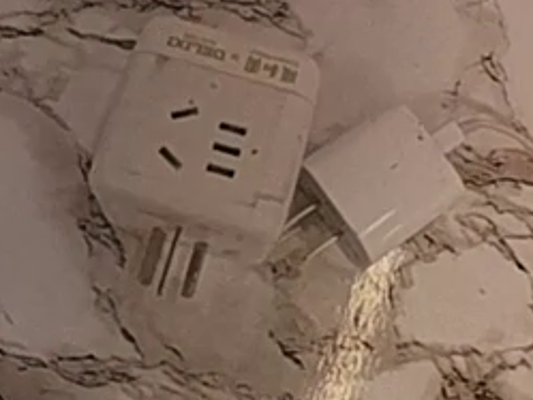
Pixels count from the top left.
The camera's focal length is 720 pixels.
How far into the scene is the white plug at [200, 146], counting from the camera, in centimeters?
About 20.1 cm.

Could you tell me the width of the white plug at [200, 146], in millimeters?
About 55 mm.

